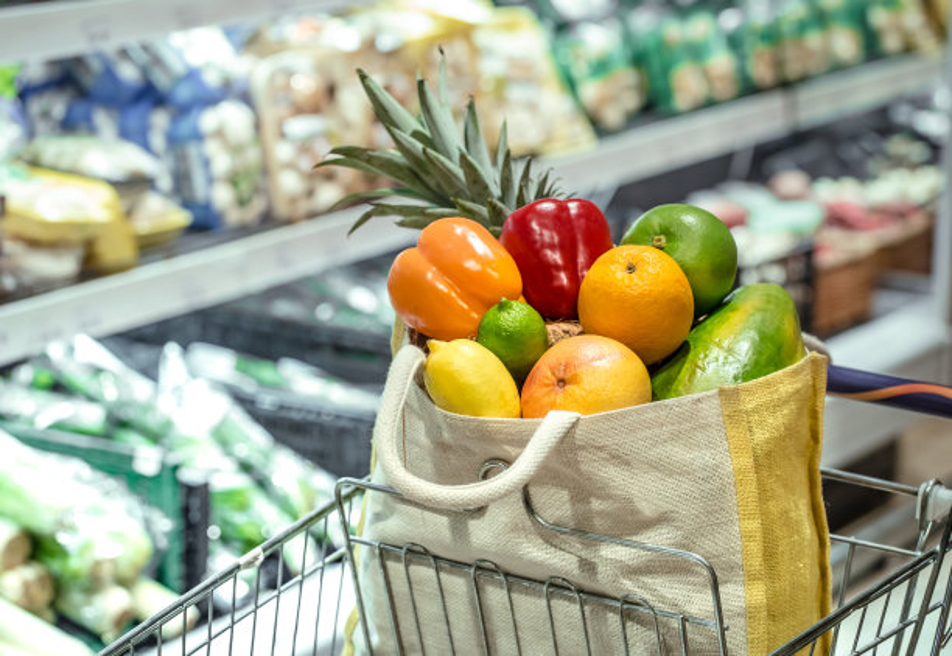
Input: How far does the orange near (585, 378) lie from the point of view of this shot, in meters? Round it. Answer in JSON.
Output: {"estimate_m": 1.2}
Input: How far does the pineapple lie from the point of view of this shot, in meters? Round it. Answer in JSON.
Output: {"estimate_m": 1.4}
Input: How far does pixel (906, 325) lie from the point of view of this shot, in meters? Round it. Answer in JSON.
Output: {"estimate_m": 2.8}
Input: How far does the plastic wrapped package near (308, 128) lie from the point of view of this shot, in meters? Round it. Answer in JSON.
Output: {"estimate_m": 2.1}
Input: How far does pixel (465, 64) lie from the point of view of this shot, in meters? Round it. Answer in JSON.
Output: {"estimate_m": 2.4}
